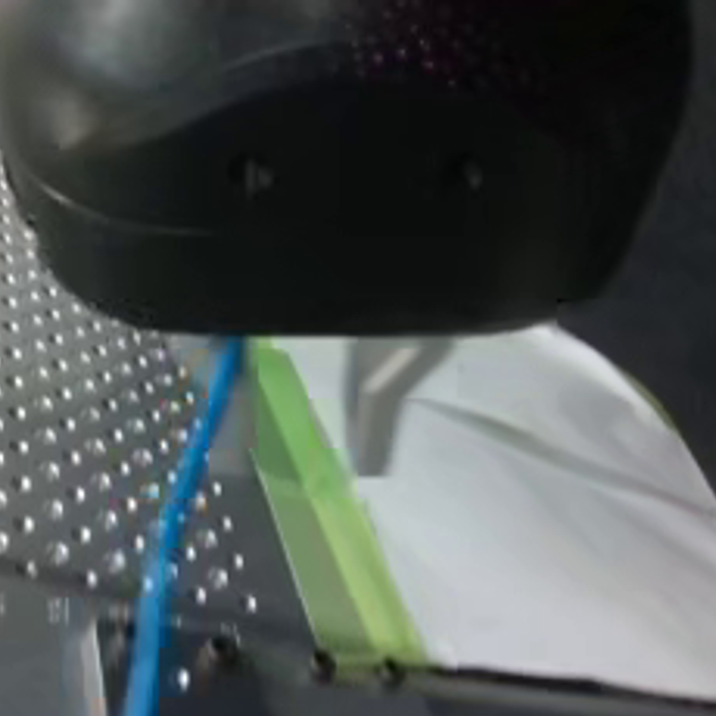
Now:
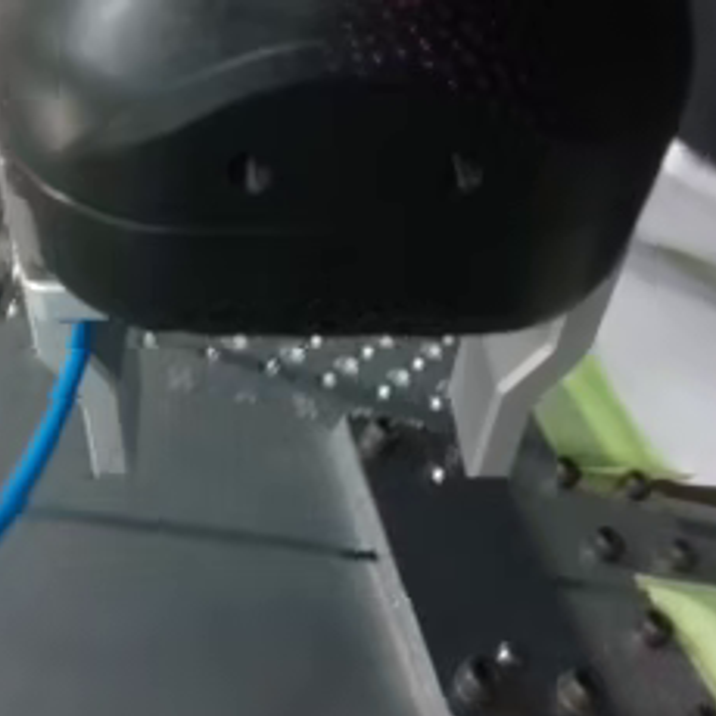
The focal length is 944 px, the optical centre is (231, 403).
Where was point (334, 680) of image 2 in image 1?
out of view
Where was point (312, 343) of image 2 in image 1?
[81, 538]
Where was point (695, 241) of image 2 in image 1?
[500, 396]
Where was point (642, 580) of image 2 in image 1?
out of view
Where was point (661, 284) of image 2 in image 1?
[456, 446]
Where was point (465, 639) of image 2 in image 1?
out of view
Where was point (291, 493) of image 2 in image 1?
[23, 713]
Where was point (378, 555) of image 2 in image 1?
out of view
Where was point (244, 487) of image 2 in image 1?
out of view
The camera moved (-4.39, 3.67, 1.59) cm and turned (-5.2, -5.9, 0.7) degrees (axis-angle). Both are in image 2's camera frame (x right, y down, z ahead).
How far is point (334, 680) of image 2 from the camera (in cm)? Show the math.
Match in image 1: out of view, so can't triangulate
Depth by eye ≈ 21.0 cm
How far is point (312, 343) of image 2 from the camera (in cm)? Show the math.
Match in image 1: (81, 538)
Lens distortion: small
Without the rotation = (81, 538) rotated by (5.2, 5.9, -0.7) degrees = (181, 452)
Disparity in x = 181 - 312 = -131 px
Pixels from centre = 181 - 231 = -50 px
Depth = (focal length · move right - pixels from centre · move ahead) / disparity = (944 · (-4.39) - (-50) · 1.59) / (-131) = (-4144.16 - (-79.5)) / (-131) = -4064.66 / (-131) = 31.0 cm
